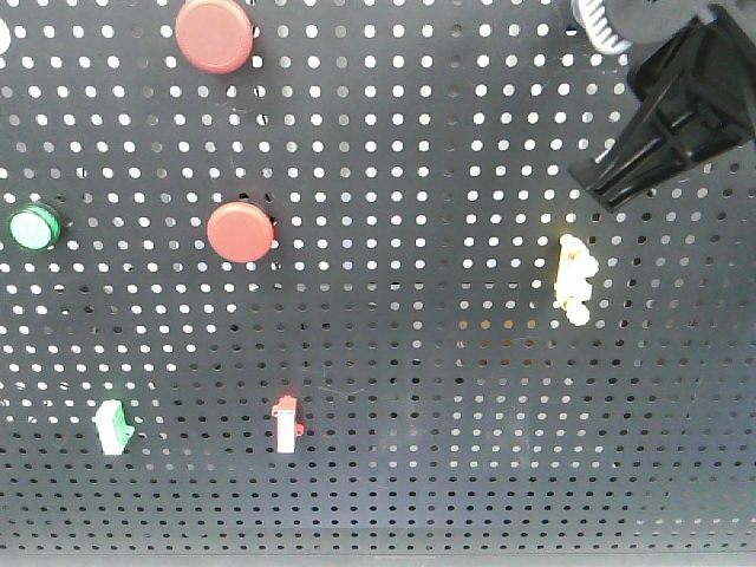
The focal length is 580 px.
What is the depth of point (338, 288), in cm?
39.0
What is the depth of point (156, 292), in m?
0.389
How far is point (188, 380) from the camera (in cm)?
42.0
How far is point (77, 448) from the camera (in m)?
0.450
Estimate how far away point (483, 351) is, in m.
0.412
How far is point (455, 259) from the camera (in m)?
0.381
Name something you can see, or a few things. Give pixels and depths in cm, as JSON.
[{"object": "yellow toggle handle", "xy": [579, 264], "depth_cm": 34.4}, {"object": "black perforated pegboard panel", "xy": [333, 293], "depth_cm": 39.2}]
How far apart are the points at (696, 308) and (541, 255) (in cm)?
12.0
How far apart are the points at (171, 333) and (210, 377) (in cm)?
4.3
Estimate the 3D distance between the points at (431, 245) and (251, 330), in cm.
13.8
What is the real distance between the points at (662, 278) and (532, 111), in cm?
14.9
